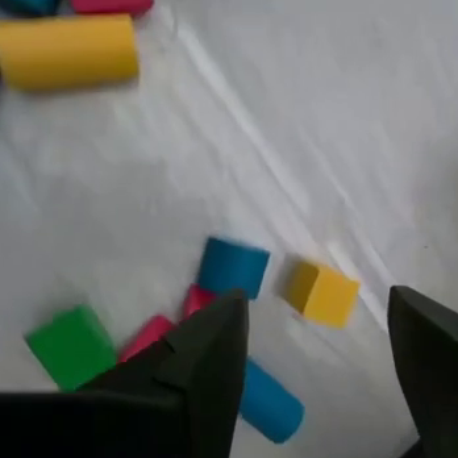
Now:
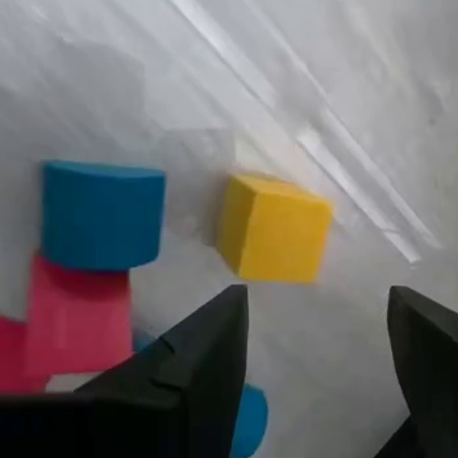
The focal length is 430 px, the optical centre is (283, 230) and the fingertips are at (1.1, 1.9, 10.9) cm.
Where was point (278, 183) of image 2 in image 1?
[331, 268]
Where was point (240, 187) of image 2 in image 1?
[309, 267]
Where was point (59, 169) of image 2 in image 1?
[216, 239]
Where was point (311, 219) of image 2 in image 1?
[347, 289]
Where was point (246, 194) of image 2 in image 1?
[313, 270]
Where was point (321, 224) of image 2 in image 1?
[352, 294]
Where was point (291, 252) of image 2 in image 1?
[334, 306]
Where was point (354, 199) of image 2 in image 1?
[371, 286]
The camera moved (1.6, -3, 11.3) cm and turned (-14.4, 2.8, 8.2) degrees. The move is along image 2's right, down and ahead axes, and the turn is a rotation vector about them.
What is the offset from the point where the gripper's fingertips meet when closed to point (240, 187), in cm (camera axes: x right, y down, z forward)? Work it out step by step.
In image 1: (309, 267)
Lens distortion: small
Corrected for the turn = (309, 267) rotated by (14.4, -2.8, -8.2) degrees = (285, 156)
Disparity in x = 285 - 240 = 45 px
Pixels from centre = 285 - 283 = 2 px
Depth = (focal length * move right - pixels from centre * move ahead) / disparity = (430 * 1.6 - 2 * 11.3) / 45 = (688 - 22.6) / 45 = 665.4 / 45 = 14.8 cm
Right of the camera = (x - centre x) * depth / focal length = (240 - 283) * 14.8 / 430 = -1.5 cm
Down from the camera = (y - centre y) * depth / focal length = (187 - 230) * 14.8 / 430 = -1.5 cm
Offset = (right, down, depth) - fingertips = (-1.5, -1.5, 14.8) - (1.1, 1.9, 10.9) = (-2.6, -3.4, 3.9) cm
If I closed now, would that point be between the fingertips? no
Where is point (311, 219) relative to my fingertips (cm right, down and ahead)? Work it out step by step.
In image 1: (347, 289)
Lens distortion: too large to triangulate
Depth: about 14.7 cm
Right of the camera = (x - centre x) * depth / focal length = (311 - 283) * 14.7 / 430 = 1.0 cm
Down from the camera = (y - centre y) * depth / focal length = (219 - 230) * 14.7 / 430 = -0.4 cm
Offset = (right, down, depth) - fingertips = (1.0, -0.4, 14.7) - (1.1, 1.9, 10.9) = (-0.1, -2.3, 3.8) cm
If I closed now, would that point be between the fingertips? no
